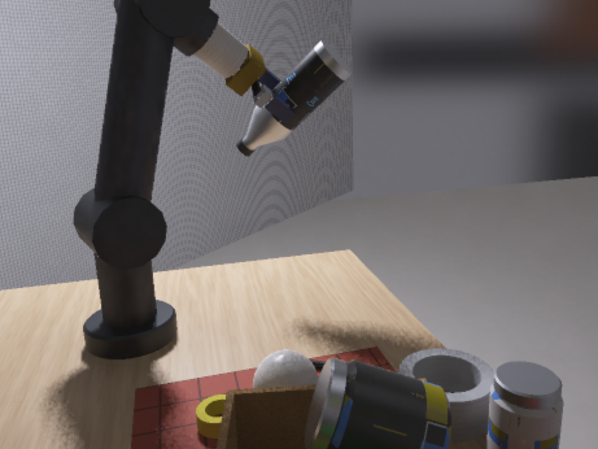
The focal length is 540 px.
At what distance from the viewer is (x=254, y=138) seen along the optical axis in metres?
0.891

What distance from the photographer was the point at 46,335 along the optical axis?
84.7 centimetres

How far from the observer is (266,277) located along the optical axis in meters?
1.030

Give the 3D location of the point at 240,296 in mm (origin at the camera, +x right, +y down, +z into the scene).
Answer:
(-100, 123, 951)

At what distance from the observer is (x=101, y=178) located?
2.413 feet

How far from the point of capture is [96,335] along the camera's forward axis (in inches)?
30.17

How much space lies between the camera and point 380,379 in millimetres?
440

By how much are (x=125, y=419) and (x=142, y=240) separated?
22.5cm

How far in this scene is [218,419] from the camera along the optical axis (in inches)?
23.61

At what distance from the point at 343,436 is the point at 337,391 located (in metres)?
0.033

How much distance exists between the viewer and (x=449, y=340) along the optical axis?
2.607 meters

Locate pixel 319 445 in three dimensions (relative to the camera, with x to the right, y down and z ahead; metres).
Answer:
(0.016, 0.170, 0.428)

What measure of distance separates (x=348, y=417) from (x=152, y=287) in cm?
46.0

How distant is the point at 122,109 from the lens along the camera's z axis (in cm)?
71.4

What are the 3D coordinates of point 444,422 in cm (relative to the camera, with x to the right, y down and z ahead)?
(11.3, 15.4, 42.6)
